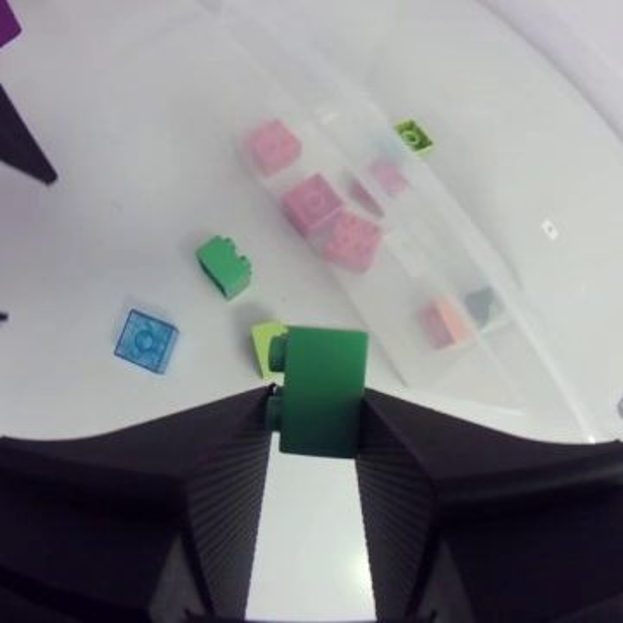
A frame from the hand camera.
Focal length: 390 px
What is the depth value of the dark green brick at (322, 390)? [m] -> About 0.093m.
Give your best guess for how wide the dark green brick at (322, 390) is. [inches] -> Around 0.8in across.
